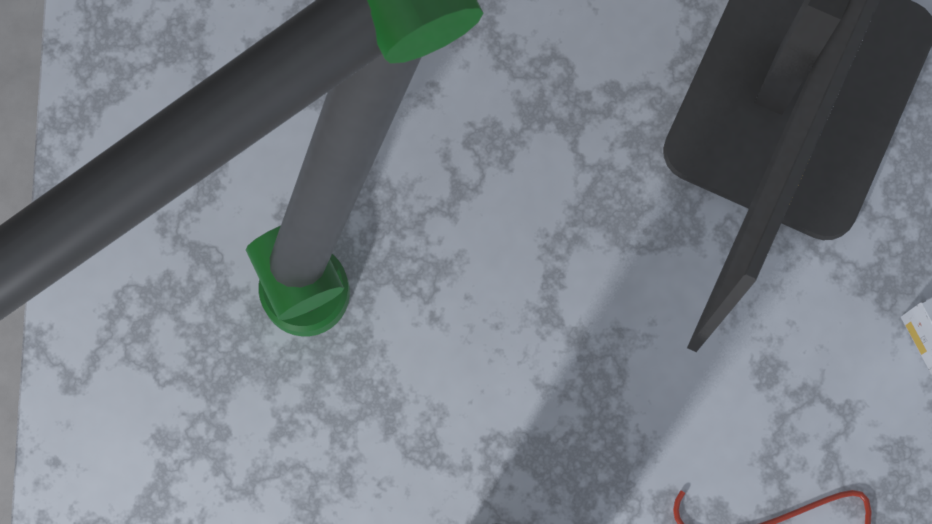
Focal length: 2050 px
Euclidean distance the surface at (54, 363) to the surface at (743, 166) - 0.59 metres.
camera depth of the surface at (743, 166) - 1.70 metres.
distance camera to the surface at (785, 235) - 1.70 metres.
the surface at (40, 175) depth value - 1.70 metres.
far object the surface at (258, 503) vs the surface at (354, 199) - The surface at (258, 503).
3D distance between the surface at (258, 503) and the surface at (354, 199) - 0.39 metres.
